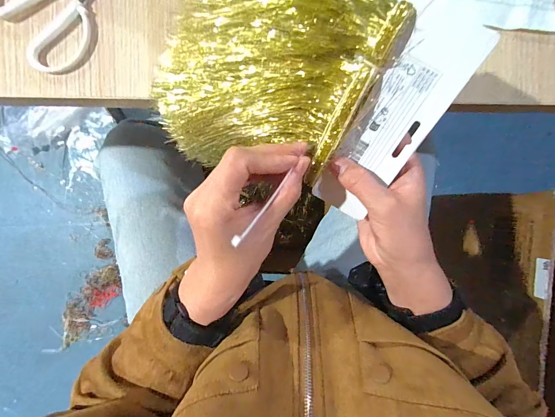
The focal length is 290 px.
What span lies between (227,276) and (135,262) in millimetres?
280

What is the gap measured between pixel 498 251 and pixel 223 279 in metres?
0.538

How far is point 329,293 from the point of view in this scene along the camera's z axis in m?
0.313

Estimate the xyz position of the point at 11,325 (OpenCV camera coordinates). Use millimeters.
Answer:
(-915, 403, 1046)

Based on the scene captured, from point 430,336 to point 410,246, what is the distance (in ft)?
0.317

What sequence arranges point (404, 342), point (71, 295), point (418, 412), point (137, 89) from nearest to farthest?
point (418, 412) < point (404, 342) < point (137, 89) < point (71, 295)

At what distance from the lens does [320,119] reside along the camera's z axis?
0.235 m

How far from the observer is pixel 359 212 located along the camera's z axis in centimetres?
27.0

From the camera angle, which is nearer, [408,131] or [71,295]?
[408,131]

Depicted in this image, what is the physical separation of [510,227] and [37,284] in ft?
4.494

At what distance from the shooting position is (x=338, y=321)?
0.931 ft

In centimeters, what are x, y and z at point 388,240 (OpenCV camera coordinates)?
(9.1, 2.6, 23.5)

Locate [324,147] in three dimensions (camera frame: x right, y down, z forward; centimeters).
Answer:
(3.9, -5.0, 23.7)

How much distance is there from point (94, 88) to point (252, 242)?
0.213 metres

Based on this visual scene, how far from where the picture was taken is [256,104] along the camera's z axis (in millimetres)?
253

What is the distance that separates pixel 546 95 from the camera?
0.910ft

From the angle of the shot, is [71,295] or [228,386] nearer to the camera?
[228,386]

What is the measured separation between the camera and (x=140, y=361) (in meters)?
0.272

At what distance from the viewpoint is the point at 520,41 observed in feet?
0.913

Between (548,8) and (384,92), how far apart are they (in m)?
0.221

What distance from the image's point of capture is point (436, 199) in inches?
28.04

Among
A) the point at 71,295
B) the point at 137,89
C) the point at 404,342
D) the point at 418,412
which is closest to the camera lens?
the point at 418,412

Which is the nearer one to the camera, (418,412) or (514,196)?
(418,412)
